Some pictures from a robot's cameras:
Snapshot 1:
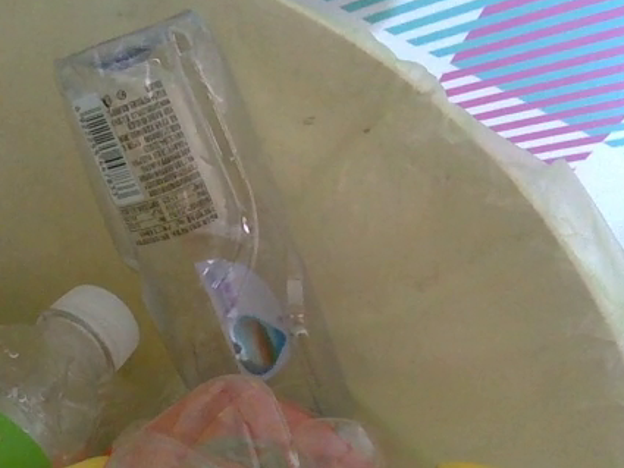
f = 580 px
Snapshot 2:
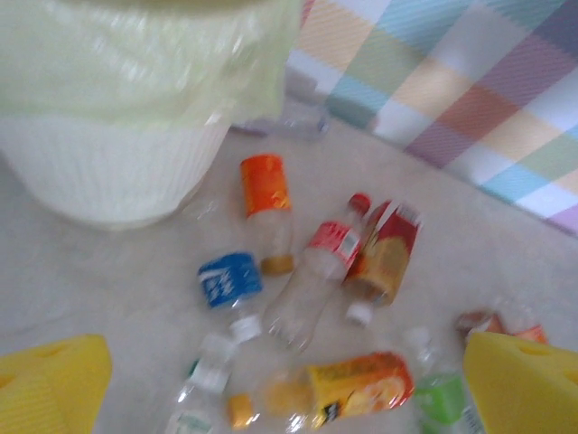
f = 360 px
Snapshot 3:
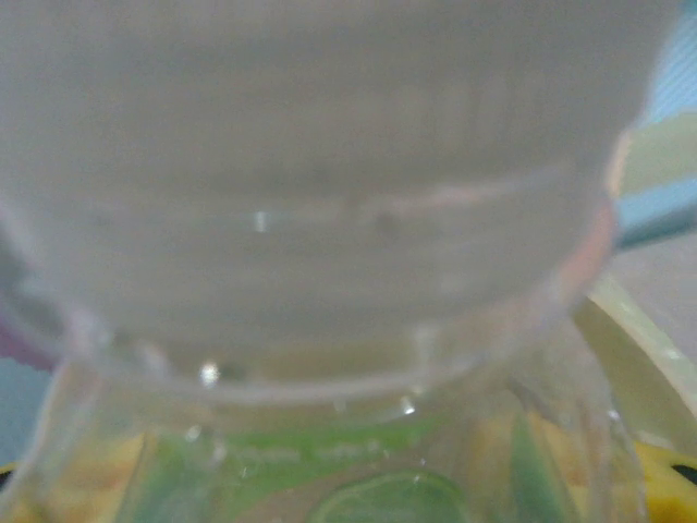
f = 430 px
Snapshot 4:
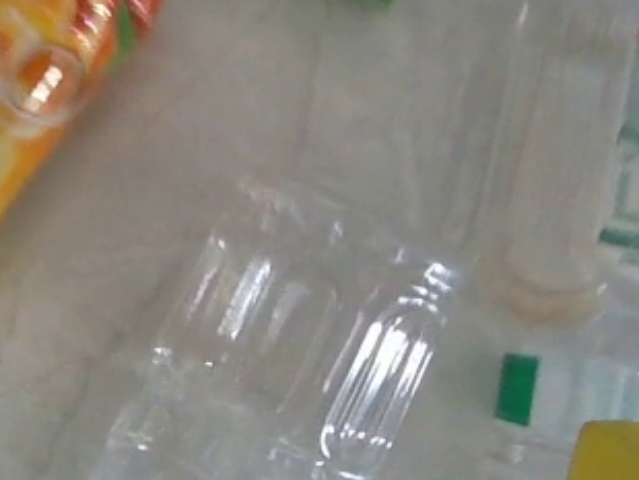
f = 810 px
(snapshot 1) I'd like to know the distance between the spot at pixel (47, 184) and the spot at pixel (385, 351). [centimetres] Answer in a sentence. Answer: The Euclidean distance from the spot at pixel (47, 184) to the spot at pixel (385, 351) measures 14.5 cm.
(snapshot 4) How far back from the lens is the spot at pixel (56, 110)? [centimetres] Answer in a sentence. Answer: The spot at pixel (56, 110) lies at roughly 20.2 cm from the camera.
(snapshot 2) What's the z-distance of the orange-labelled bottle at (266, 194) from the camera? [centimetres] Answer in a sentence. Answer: Looking through the camera, the orange-labelled bottle at (266, 194) is about 43.4 cm away.
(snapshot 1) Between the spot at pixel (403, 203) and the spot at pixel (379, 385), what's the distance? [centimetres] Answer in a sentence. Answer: The spot at pixel (403, 203) and the spot at pixel (379, 385) are 6.1 cm apart.
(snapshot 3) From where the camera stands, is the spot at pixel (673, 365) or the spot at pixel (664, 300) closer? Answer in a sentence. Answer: Checking the spot at pixel (673, 365) against the spot at pixel (664, 300), the one with less depth is the spot at pixel (673, 365).
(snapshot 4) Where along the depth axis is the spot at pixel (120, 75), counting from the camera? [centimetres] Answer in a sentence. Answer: The spot at pixel (120, 75) appears at a camera distance of 25.1 cm.
